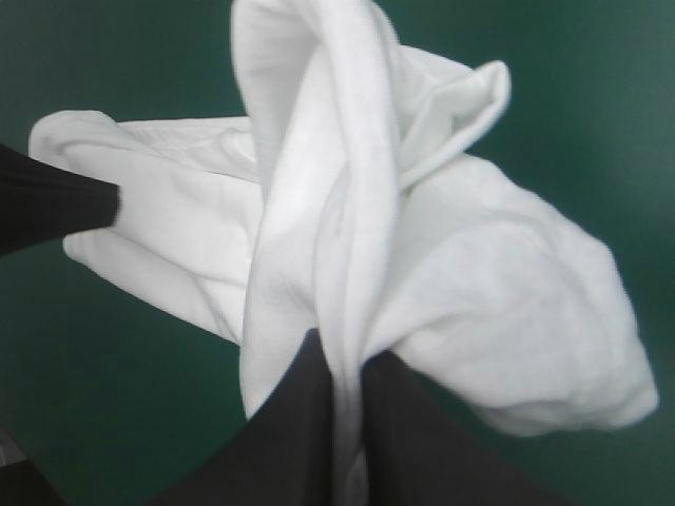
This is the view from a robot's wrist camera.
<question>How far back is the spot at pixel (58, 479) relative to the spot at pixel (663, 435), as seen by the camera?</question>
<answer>10.8 inches</answer>
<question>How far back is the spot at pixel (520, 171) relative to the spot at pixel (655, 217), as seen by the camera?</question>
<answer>1.1 inches</answer>
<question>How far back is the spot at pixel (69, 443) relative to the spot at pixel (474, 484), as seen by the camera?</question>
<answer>15.2 inches</answer>
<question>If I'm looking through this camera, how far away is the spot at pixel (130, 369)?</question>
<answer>15.3 inches</answer>
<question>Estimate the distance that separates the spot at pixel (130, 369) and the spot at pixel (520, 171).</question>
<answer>12.4 inches</answer>
